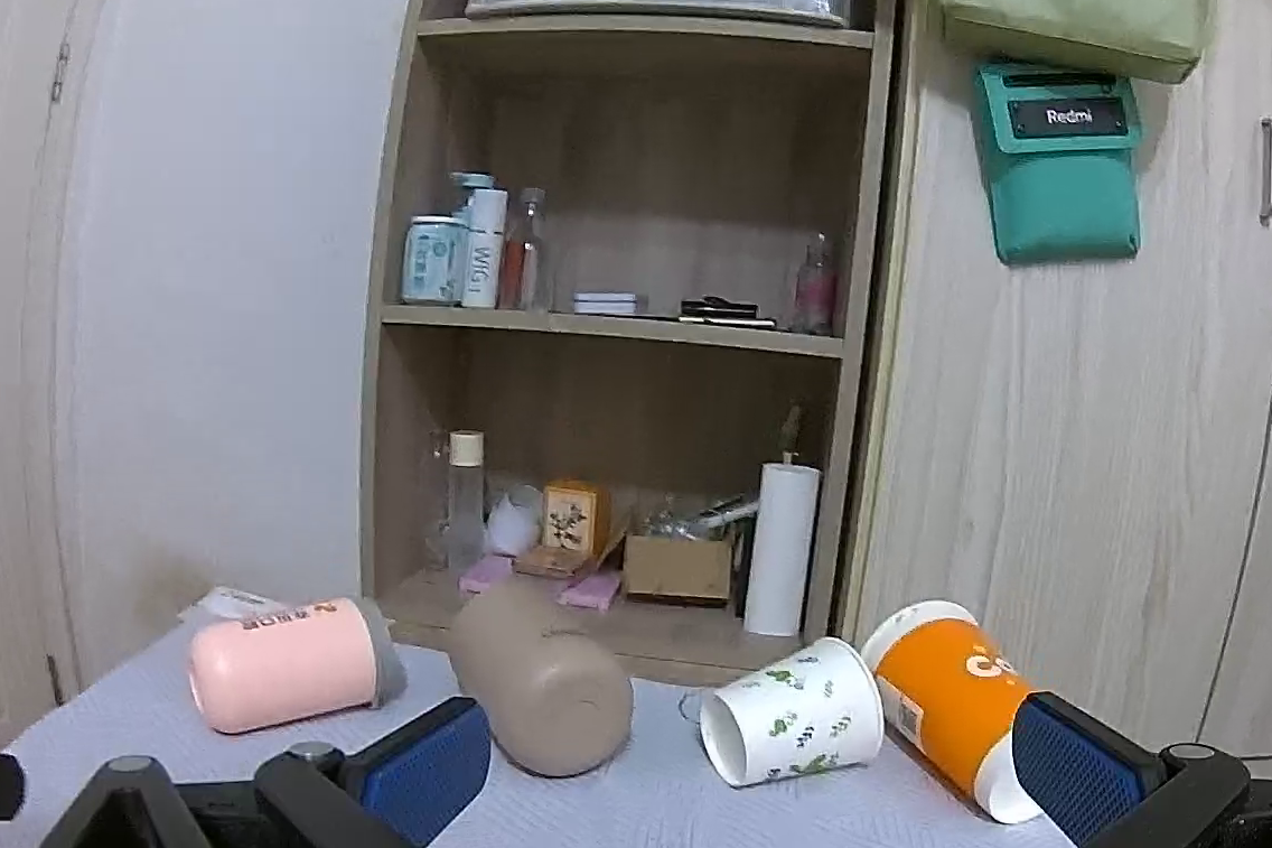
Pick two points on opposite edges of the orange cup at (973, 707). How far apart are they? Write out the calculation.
True size: about 6.9 cm
Edge pixels: (921, 751), (1016, 673)
Apparent size = sqrt((1016 - 921)^2 + (751 - 673)^2) = 123 px
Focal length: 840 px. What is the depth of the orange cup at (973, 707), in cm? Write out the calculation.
Depth = focal length * true size / apparent size = 840 * 6.9 / 123 = 47.1 cm
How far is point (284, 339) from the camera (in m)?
1.12
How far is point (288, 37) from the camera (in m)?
1.01
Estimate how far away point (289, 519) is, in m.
1.18
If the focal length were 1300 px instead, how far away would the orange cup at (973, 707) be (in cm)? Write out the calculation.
Depth = focal length * true size / apparent size = 1300 * 6.9 / 123 = 72.9 cm
